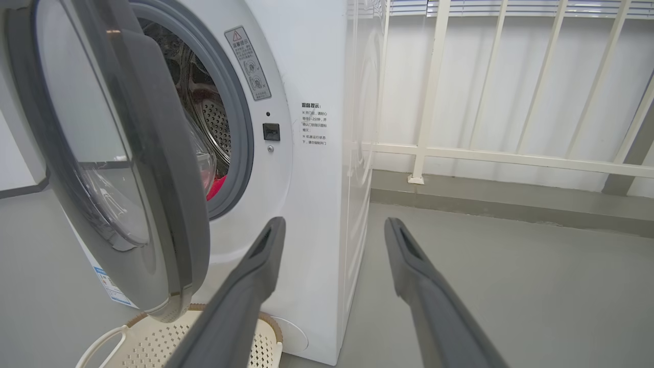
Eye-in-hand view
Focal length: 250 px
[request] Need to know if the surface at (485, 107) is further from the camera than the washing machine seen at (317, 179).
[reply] Yes.
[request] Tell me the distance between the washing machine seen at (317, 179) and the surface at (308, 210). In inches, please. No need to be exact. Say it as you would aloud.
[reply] Two inches.
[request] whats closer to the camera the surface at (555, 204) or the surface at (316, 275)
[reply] The surface at (316, 275).
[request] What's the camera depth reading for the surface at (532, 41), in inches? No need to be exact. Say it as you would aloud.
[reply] Thirty-nine inches.
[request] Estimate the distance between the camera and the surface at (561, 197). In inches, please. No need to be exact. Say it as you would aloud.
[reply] Forty-three inches.
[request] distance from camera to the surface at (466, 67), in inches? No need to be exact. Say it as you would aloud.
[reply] Forty-three inches.
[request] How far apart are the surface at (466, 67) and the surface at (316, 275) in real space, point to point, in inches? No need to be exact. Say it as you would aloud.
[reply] Forty-seven inches.
